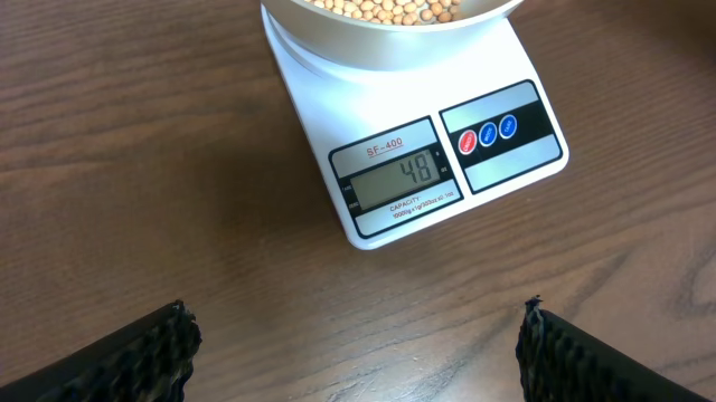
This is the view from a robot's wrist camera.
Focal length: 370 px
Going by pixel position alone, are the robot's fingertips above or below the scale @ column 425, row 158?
The robot's fingertips appear below the scale @ column 425, row 158 in the picture.
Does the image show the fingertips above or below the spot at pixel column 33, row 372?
The fingertips appear above the spot at pixel column 33, row 372 in the image.
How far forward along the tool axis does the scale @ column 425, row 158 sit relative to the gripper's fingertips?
In the gripper's forward direction, the gap from the tips to the scale @ column 425, row 158 measures 13.7 cm.
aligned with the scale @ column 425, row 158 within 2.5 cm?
No
